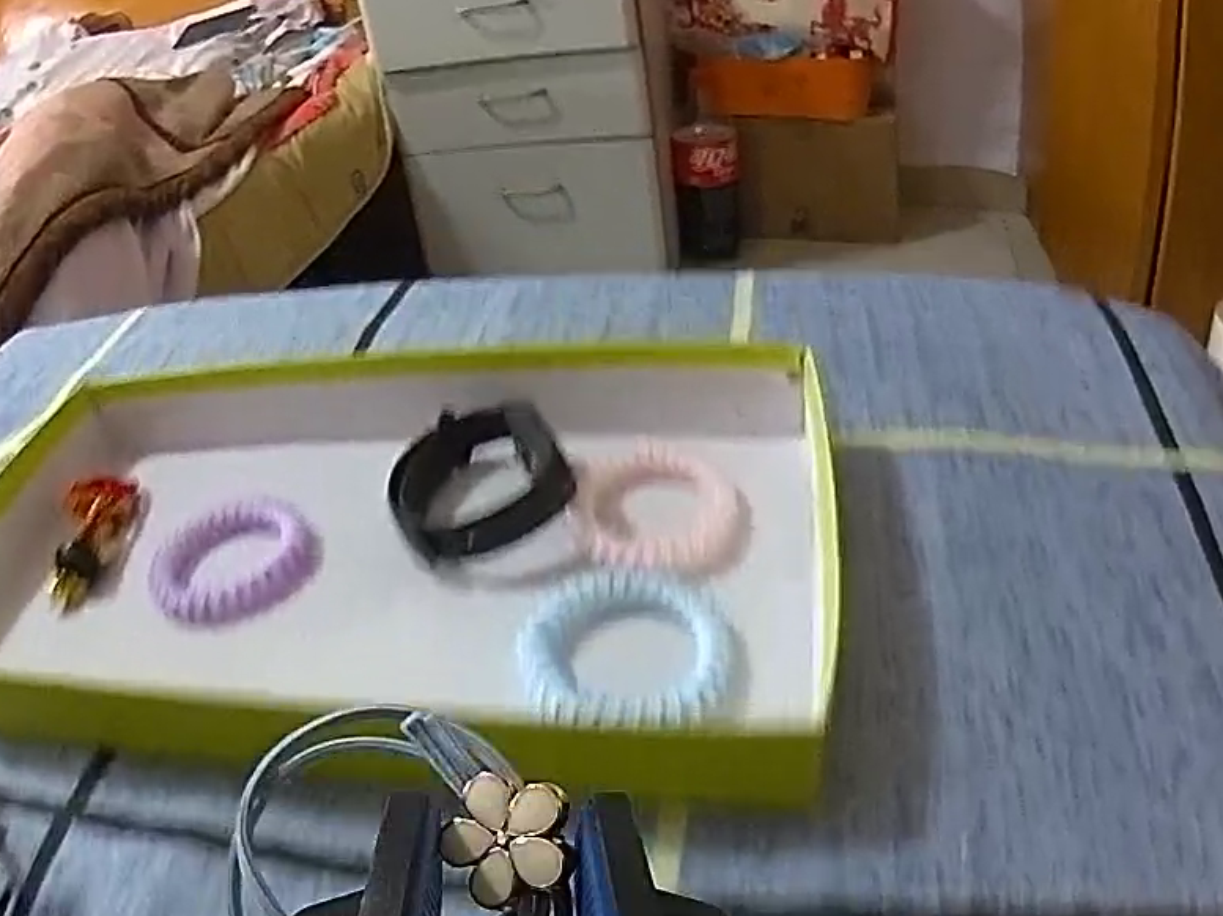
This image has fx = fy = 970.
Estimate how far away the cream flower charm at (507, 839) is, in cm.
12.3
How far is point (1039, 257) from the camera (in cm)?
139.8
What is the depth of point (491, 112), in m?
1.270
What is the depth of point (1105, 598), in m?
0.228
